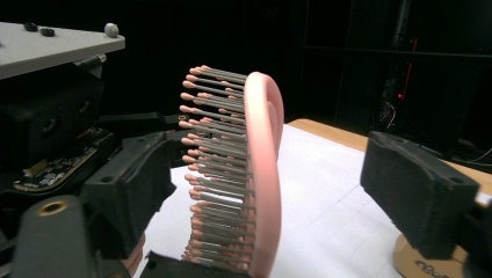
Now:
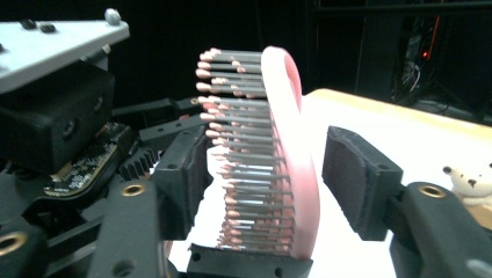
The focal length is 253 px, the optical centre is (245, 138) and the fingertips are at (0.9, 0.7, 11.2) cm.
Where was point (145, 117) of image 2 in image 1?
[131, 127]
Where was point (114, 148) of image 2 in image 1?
[93, 152]
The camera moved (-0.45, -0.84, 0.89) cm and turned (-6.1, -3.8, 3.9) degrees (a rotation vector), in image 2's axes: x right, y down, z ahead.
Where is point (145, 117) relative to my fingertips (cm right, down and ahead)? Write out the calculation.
In image 1: (131, 127)
Lens distortion: small
Without the rotation = (131, 127) rotated by (6.1, 3.8, -3.9) degrees = (148, 108)
Shift in y = 108 - 117 = -9 px, too small to triangulate
Estimated depth ≈ 14.7 cm
Right of the camera = (x - centre x) * depth / focal length = (145 - 245) * 14.7 / 253 = -5.8 cm
Down from the camera = (y - centre y) * depth / focal length = (117 - 138) * 14.7 / 253 = -1.2 cm
Offset = (right, down, depth) - fingertips = (-5.8, -1.2, 14.7) - (0.9, 0.7, 11.2) = (-6.7, -1.9, 3.5) cm
Between the fingers? no
